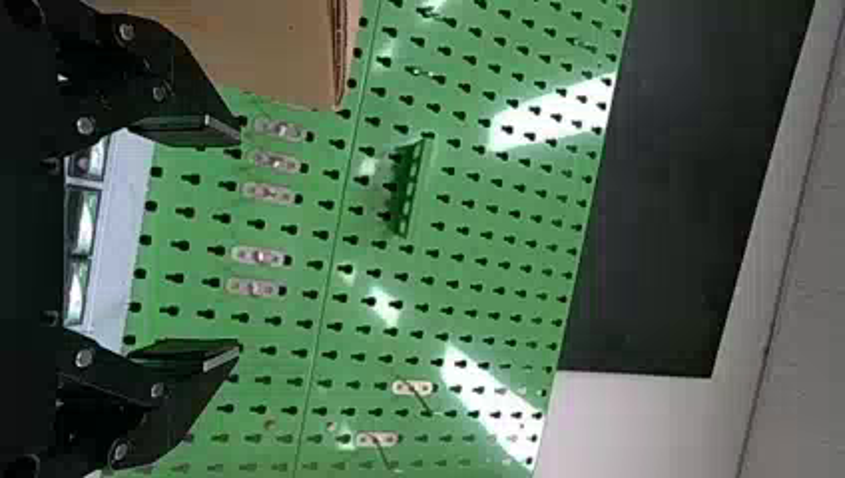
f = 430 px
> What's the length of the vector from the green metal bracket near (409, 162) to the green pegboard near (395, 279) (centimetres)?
20 cm
